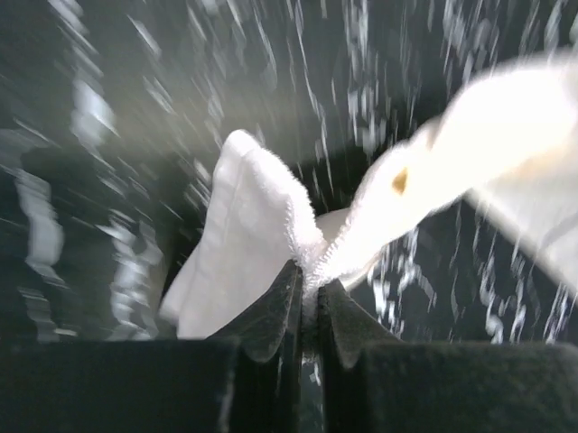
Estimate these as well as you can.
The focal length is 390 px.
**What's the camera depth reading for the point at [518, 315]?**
About 41.9cm from the camera.

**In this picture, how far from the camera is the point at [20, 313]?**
Approximately 22.6cm.

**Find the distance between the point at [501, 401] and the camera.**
The camera is 3.0cm from the point at [501, 401].

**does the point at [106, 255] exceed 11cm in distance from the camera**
Yes

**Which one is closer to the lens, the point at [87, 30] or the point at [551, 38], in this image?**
Closer: the point at [87, 30]

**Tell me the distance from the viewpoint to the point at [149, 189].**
Roughly 24.5cm from the viewpoint.

